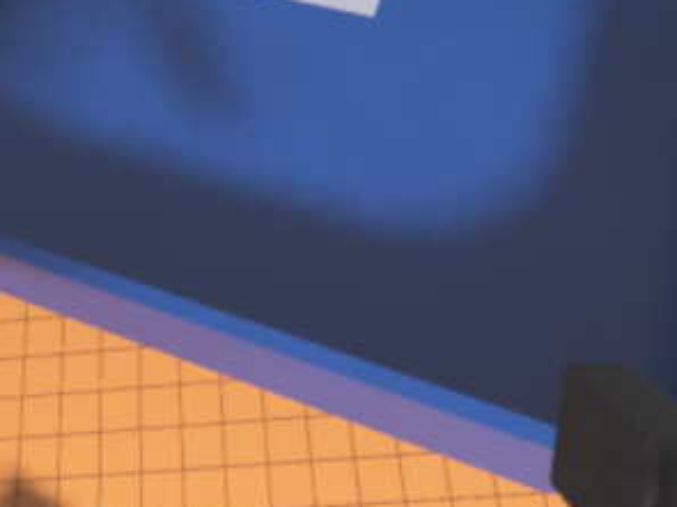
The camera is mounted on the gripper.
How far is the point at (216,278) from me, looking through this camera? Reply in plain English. Approximately 205 millimeters.
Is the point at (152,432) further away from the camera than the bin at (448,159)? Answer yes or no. No.
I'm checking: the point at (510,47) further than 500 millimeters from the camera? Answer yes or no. No.
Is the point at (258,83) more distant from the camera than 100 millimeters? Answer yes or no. Yes.
